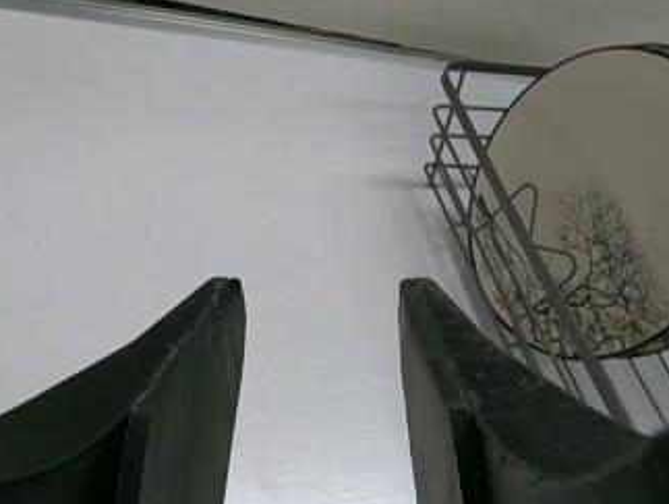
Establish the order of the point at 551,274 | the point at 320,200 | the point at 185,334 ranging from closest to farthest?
the point at 185,334, the point at 551,274, the point at 320,200

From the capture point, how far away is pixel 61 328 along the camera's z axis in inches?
18.57

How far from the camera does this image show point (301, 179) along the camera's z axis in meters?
0.615

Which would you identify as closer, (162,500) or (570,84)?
(162,500)

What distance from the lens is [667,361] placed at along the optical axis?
2.049 feet

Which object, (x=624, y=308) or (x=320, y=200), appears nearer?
(x=624, y=308)

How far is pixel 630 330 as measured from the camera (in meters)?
0.489

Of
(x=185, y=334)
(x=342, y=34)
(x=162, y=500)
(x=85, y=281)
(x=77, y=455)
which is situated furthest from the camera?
(x=342, y=34)

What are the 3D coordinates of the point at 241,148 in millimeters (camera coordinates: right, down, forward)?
(-71, -79, 616)

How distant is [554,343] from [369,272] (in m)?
0.136

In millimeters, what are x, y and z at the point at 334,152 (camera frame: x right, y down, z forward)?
(0, -80, 648)

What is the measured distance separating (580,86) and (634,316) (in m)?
0.162

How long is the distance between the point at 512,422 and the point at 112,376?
47 mm

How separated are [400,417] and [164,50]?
35.5 cm

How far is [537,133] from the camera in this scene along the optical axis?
570 mm

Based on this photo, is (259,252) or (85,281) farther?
(259,252)

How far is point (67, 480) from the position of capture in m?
0.064

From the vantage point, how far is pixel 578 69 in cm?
54.4

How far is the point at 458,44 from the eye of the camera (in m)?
0.820

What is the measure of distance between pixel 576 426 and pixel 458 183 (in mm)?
605

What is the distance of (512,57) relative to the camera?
0.847 meters

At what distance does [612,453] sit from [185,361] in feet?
0.177

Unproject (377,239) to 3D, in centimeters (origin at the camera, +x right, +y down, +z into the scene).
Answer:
(3.2, -1.0, 60.2)
